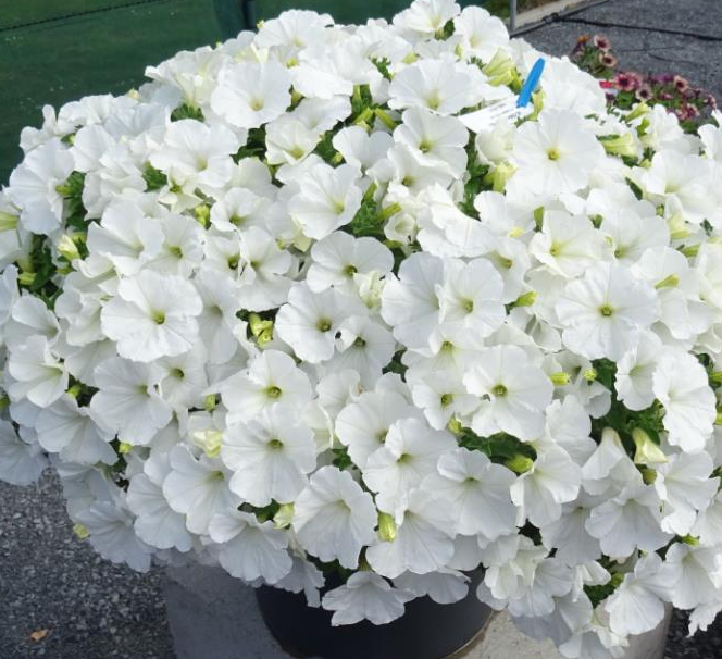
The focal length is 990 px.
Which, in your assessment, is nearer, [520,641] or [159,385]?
[159,385]

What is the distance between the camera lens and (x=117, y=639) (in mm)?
2602

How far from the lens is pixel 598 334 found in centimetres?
120

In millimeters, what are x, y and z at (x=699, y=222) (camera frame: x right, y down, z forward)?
(477, -151, 1387)

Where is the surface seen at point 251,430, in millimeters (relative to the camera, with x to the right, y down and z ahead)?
(-129, 119, 1181)

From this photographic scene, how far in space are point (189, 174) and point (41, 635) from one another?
1732 millimetres

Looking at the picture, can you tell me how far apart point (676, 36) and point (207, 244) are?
762 centimetres

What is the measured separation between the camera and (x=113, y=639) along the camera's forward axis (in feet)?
8.54

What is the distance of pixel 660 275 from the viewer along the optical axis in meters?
1.26

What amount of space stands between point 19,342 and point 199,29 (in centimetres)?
466

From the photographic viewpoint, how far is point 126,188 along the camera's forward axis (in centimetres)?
136

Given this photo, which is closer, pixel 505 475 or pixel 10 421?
pixel 505 475

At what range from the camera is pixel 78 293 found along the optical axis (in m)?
1.31

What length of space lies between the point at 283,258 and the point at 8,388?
1.38 ft

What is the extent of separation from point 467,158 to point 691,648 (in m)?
1.68

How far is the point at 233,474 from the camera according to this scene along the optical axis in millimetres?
1214

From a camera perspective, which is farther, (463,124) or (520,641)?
(520,641)

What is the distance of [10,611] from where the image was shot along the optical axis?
107 inches

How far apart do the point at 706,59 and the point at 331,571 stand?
7063 millimetres

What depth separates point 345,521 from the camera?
1.20 m

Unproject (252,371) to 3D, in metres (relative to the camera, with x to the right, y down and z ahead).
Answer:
(-0.13, 0.05, 1.21)
